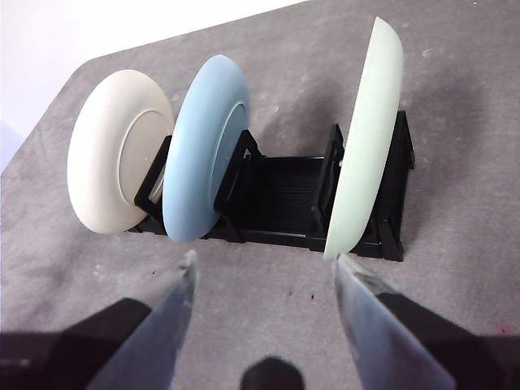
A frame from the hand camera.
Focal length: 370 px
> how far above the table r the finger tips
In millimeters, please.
~231 mm
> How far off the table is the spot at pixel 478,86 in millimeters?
~0 mm
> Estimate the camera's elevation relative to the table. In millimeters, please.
~344 mm
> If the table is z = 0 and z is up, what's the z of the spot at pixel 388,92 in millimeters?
~173 mm
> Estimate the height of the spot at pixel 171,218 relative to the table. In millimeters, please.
~126 mm
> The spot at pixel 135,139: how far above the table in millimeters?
~121 mm
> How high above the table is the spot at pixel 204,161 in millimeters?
~145 mm
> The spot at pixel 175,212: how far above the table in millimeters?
~129 mm
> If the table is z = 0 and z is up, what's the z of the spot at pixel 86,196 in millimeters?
~133 mm
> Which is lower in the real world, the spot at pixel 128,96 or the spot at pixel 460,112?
The spot at pixel 460,112
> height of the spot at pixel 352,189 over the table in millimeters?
~148 mm
